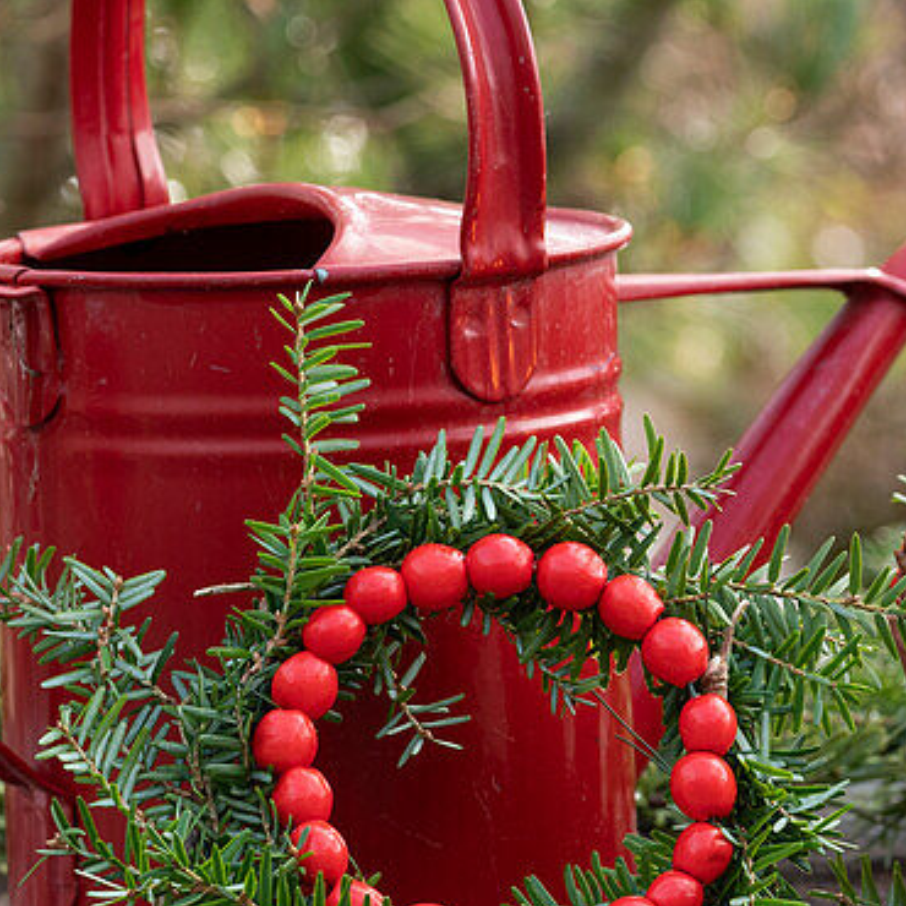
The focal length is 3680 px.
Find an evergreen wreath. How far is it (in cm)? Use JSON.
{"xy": [356, 564], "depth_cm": 72.9}
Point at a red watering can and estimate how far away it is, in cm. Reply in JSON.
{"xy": [434, 356], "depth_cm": 74.1}
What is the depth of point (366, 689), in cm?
73.9
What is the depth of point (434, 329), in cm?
74.0
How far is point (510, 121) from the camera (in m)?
0.726
